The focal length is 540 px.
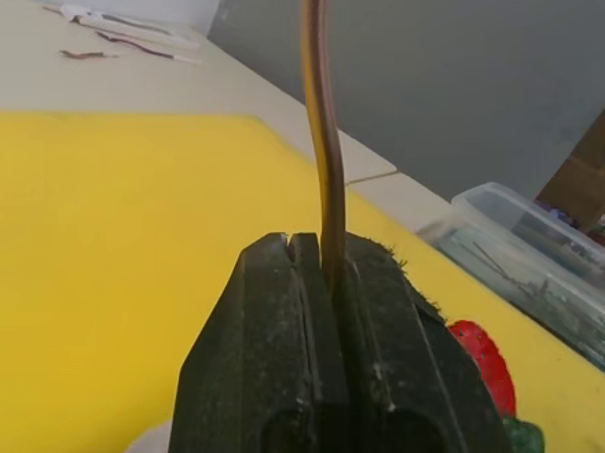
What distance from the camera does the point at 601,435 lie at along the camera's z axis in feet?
1.06

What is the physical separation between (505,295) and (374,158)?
24.2 cm

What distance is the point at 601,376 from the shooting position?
385mm

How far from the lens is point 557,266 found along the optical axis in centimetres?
43.9

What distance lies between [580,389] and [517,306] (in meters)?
0.10

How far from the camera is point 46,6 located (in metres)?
0.57

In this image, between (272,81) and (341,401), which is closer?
(341,401)

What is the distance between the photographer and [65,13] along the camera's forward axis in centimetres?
57.5

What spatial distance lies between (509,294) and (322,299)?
0.42 metres

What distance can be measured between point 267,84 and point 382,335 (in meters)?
0.70

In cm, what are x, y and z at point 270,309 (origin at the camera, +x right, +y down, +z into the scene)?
(-0.4, 1.0, 6.6)

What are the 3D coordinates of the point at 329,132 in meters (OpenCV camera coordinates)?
(0.004, -0.014, 0.079)

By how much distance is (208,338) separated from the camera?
2.71 inches

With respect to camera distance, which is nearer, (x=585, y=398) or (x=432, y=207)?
(x=585, y=398)

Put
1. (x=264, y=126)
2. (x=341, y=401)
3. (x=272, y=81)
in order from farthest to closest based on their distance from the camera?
(x=272, y=81) > (x=264, y=126) > (x=341, y=401)

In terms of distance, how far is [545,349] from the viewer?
0.38m

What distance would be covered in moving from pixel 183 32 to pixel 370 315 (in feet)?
2.54

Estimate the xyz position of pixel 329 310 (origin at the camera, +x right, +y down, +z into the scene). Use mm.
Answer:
(3, 11, 69)

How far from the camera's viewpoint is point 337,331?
7.0 centimetres

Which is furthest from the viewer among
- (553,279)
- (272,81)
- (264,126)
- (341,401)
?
(272,81)

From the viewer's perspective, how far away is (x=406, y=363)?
0.06m

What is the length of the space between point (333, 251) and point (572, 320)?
0.42 meters
